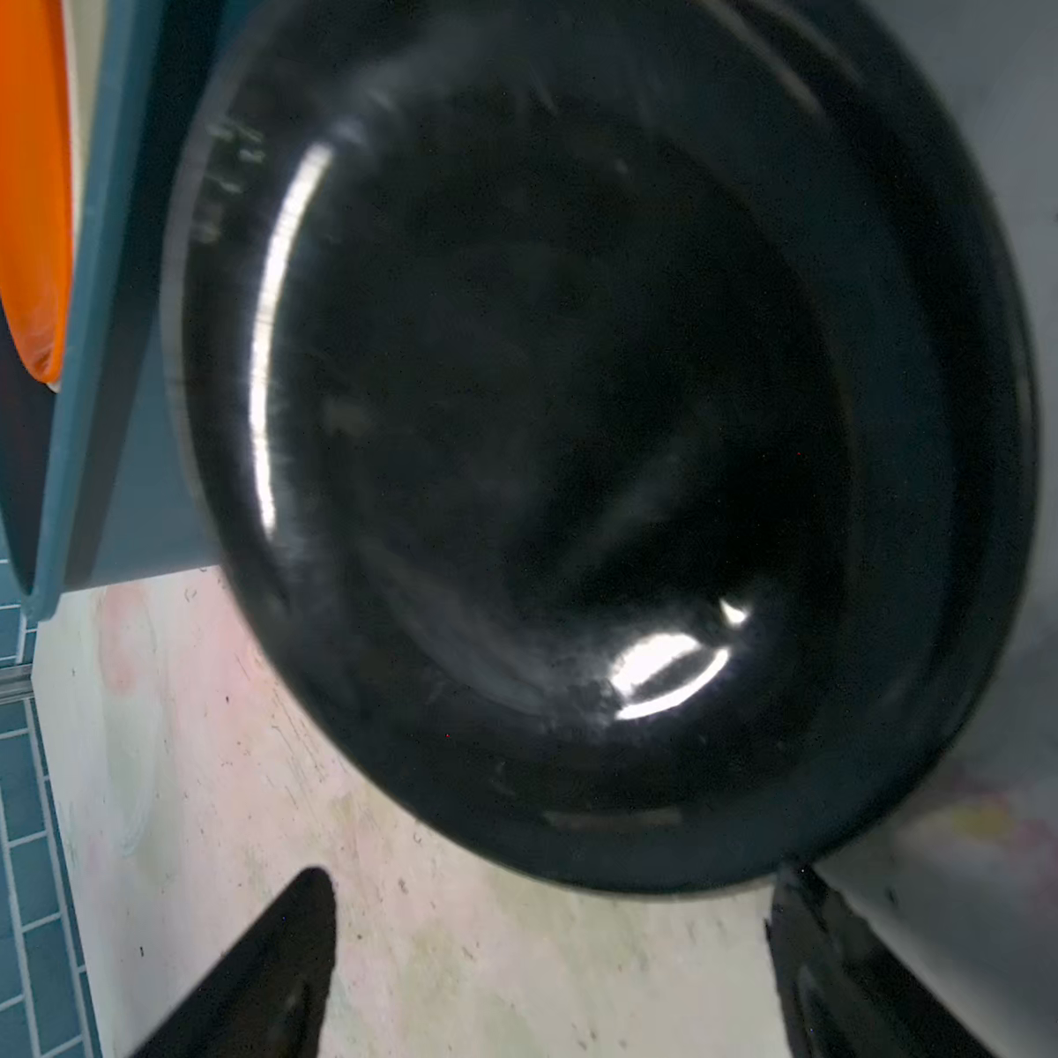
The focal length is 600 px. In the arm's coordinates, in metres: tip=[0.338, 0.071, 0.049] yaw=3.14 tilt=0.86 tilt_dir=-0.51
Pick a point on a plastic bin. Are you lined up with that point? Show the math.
Plastic bin: pixel (86, 367)
Where the gripper would land, going straight down: (661, 811)
Gap right in the picture ≈ -0.084 m
Gap up in the picture ≈ 0.083 m
Picture right, in the arm's axes = (cos(yaw), sin(yaw)) = (cos(3.14), sin(3.14)) = (-1.000, 0.002)
Picture up, in the arm's axes = (-sin(yaw), cos(yaw)) = (-0.002, -1.000)
Move = gap right · picture right + gap up · picture up = -0.084 · (-1.000, 0.002) + 0.083 · (-0.002, -1.000) = (0.084, -0.083) m
Goal = tip + move = (0.338, 0.071) + (0.084, -0.083) = (0.422, -0.012) m
Length of the move = √(0.084² + (-0.083)²) = 0.118 m
Lined up (within 0.02 m)? 0.118 ≥ 0.02, so no
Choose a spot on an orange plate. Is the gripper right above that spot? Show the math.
Orange plate: pixel (16, 182)
Where the gripper would land, going straight down: (661, 811)
Gap right in the picture ≈ -0.238 m
Gap up in the picture ≈ 0.169 m
Picture right, in the arm's axes = (cos(yaw), sin(yaw)) = (cos(3.14), sin(3.14)) = (-1.000, 0.002)
Picture up, in the arm's axes = (-sin(yaw), cos(yaw)) = (-0.002, -1.000)
Move = gap right · picture right + gap up · picture up = -0.238 · (-1.000, 0.002) + 0.169 · (-0.002, -1.000) = (0.238, -0.169) m
Goal = tip + move = (0.338, 0.071) + (0.238, -0.169) = (0.576, -0.098) m
Length of the move = √(0.238² + (-0.169)²) = 0.292 m
Lined up (within 0.02 m)? 0.292 ≥ 0.02, so no
